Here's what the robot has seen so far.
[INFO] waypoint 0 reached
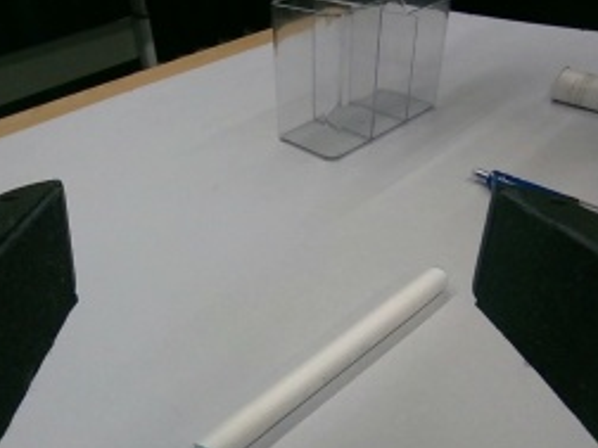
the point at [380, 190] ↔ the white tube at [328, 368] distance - 0.154 m
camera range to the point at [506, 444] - 0.200 m
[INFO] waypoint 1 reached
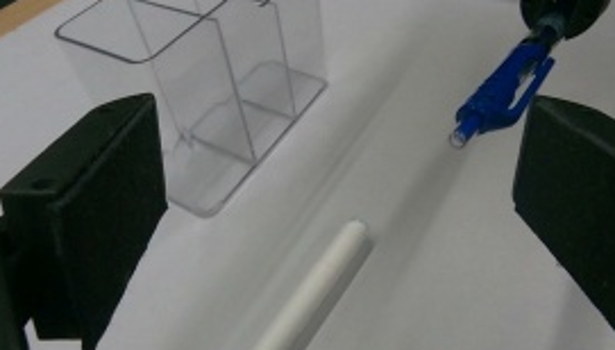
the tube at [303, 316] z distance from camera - 0.215 m
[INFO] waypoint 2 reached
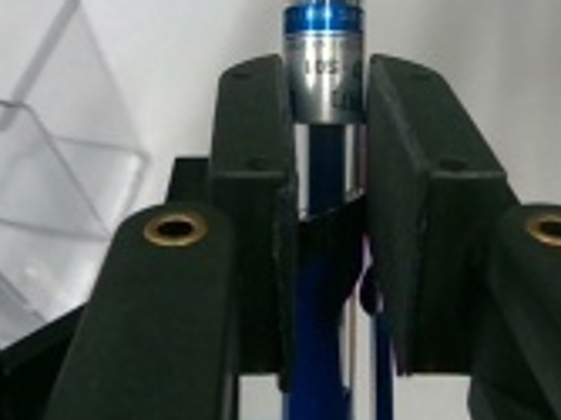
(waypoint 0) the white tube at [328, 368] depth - 0.218 m
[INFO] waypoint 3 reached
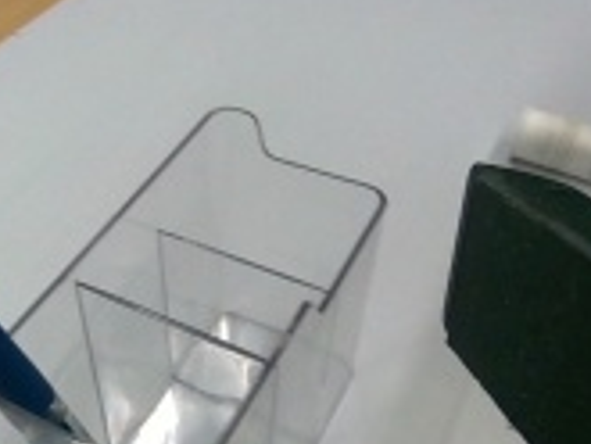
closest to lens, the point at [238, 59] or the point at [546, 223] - the point at [546, 223]
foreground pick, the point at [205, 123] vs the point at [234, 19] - the point at [205, 123]
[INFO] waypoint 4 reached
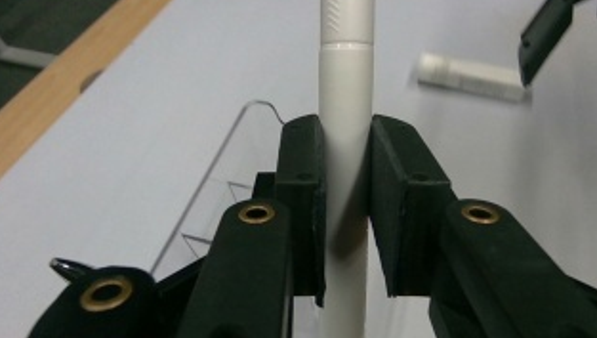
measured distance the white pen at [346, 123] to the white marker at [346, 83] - 0.009 m
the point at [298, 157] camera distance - 0.083 m
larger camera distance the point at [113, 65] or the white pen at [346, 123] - the point at [113, 65]
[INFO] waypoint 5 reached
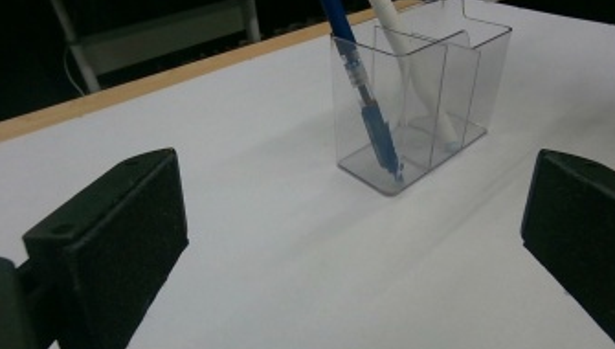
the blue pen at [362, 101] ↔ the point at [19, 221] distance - 0.257 m
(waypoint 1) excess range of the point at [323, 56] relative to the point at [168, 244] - 0.047 m
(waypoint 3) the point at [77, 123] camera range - 0.422 m
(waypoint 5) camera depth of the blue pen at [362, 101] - 0.256 m
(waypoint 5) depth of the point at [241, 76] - 0.468 m
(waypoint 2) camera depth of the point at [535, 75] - 0.287 m
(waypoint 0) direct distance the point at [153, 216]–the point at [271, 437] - 0.175 m
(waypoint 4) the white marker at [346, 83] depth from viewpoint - 0.090 m
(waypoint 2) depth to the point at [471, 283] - 0.082 m
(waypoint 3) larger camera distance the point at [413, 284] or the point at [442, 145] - the point at [442, 145]
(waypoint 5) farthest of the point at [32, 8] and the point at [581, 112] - the point at [32, 8]
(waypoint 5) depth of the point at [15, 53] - 1.533 m
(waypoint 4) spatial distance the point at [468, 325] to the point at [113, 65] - 0.456 m
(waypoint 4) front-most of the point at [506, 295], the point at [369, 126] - the point at [506, 295]
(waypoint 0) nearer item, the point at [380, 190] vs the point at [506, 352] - the point at [506, 352]
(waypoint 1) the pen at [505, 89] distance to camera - 0.156 m
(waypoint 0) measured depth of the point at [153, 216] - 0.326 m
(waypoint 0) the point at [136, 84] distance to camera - 0.579 m
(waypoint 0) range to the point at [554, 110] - 0.427 m
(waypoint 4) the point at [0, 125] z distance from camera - 0.435 m
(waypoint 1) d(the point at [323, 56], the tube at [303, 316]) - 0.162 m
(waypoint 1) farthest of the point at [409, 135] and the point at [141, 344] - the point at [409, 135]
